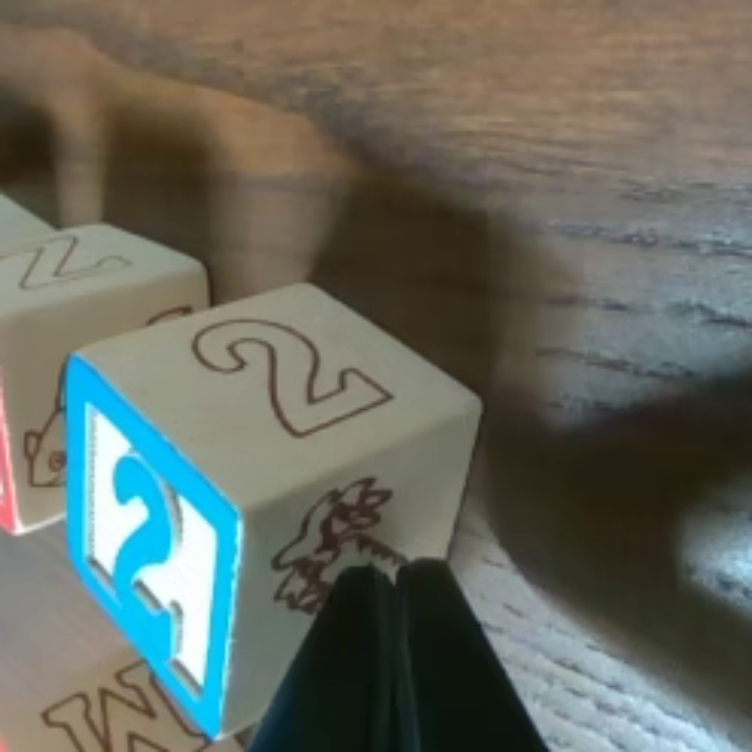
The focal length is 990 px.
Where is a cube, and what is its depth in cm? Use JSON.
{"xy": [272, 433], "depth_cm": 9.0}
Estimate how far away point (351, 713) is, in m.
0.065
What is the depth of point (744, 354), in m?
0.077
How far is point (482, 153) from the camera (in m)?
0.092
